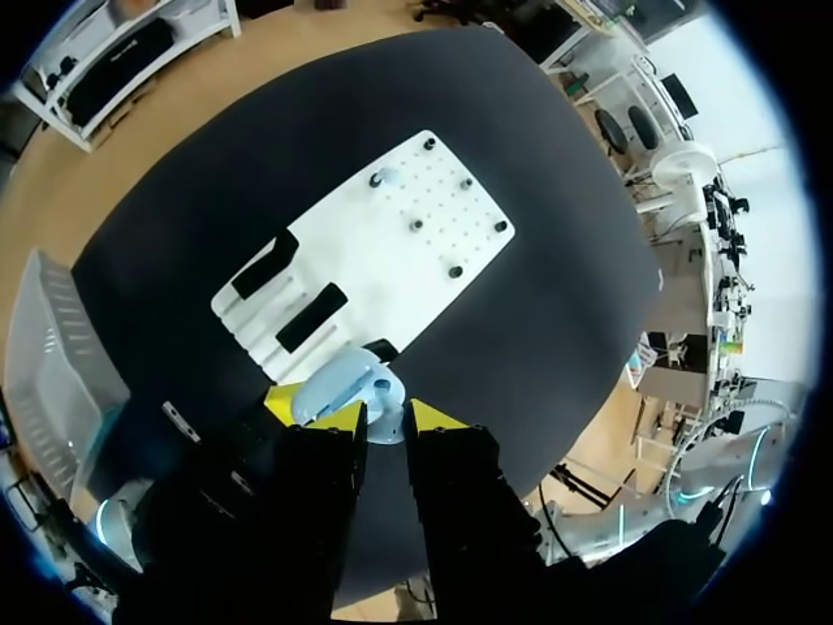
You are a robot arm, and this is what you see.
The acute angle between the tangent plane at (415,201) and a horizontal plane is 0 deg.
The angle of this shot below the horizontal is 72 deg.
